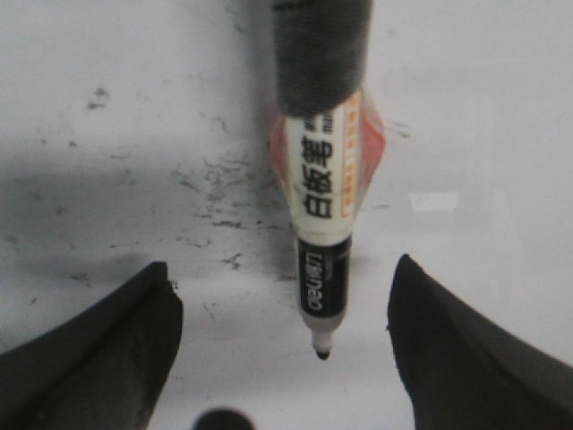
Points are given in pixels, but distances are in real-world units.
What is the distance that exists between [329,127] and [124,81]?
0.179 feet

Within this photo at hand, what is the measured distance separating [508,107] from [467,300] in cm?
7.8

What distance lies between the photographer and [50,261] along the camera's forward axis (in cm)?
14.2

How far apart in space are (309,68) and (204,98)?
40 mm

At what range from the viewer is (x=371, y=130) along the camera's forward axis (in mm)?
100

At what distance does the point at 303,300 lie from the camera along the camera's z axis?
0.122 meters

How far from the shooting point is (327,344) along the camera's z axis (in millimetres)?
135

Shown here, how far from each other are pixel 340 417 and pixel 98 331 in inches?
6.38

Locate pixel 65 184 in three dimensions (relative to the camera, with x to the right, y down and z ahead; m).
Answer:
(-0.062, -0.003, 0.125)

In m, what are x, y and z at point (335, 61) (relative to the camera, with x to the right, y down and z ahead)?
(0.009, -0.024, 0.079)

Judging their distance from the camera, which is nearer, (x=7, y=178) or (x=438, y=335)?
(x=438, y=335)

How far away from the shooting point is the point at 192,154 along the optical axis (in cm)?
12.1

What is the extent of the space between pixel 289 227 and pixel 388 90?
0.051m

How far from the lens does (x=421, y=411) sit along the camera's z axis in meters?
0.097

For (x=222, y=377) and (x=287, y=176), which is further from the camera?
(x=222, y=377)

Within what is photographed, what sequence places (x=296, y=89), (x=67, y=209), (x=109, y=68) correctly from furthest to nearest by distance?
1. (x=67, y=209)
2. (x=109, y=68)
3. (x=296, y=89)

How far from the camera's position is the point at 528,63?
0.110 m

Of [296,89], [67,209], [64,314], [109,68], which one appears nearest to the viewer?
[296,89]

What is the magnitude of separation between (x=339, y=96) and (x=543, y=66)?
0.062 m

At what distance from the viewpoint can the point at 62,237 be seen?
13.6cm

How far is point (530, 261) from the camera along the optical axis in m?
0.152

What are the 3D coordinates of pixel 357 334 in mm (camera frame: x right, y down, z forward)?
(28, 55, 172)

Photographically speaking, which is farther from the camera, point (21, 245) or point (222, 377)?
point (222, 377)
